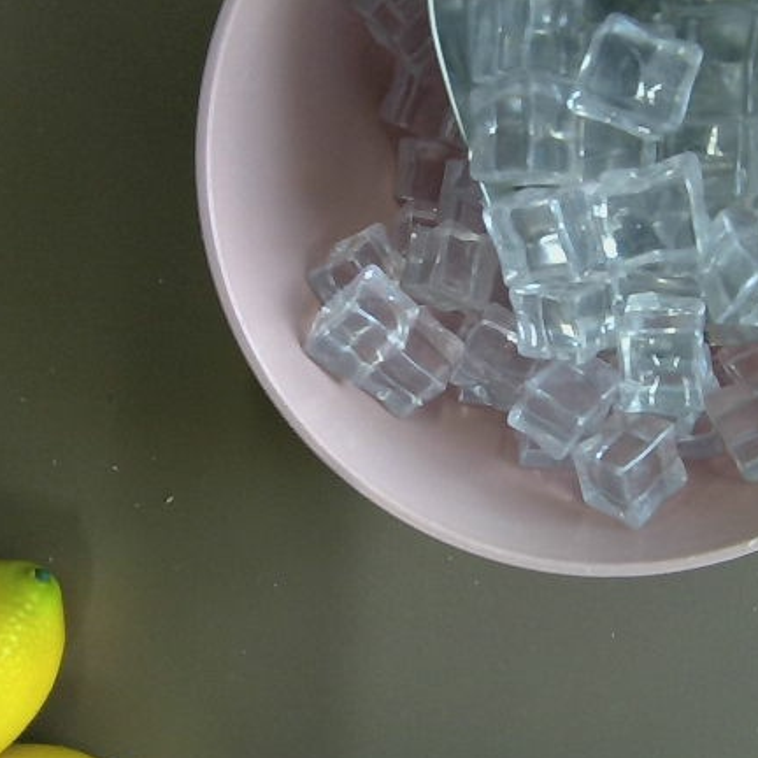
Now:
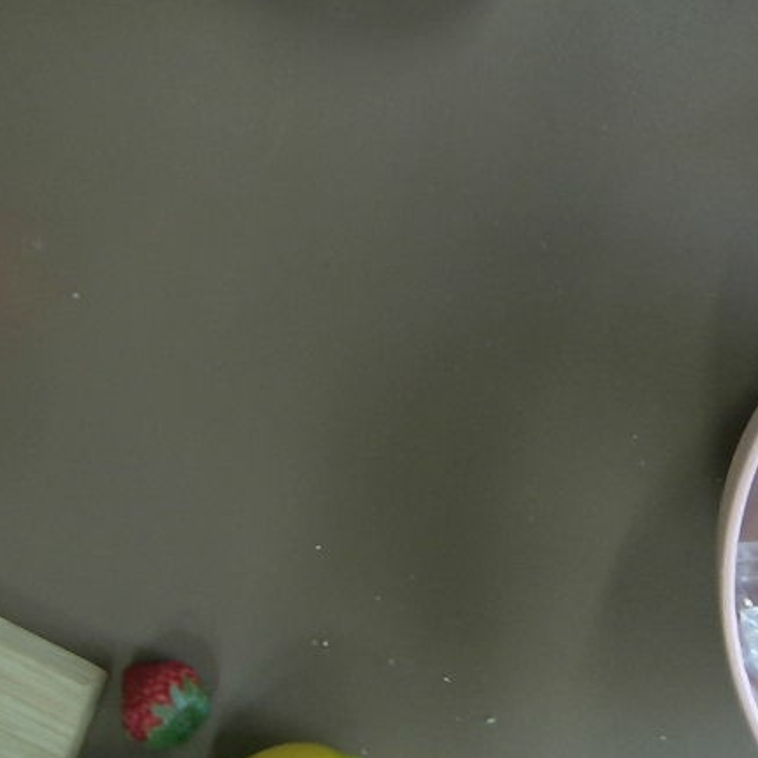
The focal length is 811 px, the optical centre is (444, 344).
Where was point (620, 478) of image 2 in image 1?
hidden
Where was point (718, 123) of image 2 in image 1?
out of view
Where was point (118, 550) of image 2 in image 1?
out of view
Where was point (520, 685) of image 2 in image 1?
[191, 458]
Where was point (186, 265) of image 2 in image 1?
out of view
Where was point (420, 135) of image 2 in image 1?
out of view
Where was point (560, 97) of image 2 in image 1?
out of view
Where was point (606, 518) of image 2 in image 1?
hidden
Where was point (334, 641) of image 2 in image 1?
out of view
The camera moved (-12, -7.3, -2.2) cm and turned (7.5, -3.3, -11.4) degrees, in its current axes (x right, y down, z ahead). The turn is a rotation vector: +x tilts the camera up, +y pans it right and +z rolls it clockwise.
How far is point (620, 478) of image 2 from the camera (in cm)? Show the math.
Same point in image 1: hidden, so can't triangulate
Estimated depth ≈ 32.1 cm
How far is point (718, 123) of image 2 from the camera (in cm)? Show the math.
Same point in image 1: out of view, so can't triangulate
Estimated depth ≈ 31.5 cm
